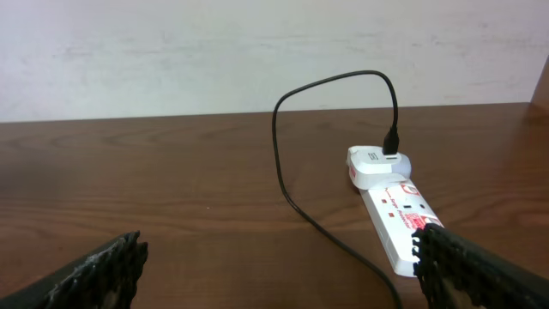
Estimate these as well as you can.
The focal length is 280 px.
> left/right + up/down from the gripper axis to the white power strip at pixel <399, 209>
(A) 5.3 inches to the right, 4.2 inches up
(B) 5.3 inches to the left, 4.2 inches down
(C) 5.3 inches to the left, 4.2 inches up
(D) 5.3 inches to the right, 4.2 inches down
D
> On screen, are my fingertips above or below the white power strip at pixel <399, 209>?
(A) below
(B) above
A
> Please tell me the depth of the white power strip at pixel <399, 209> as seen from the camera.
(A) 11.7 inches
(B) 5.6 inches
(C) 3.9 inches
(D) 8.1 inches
A
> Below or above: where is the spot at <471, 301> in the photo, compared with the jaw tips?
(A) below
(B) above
A
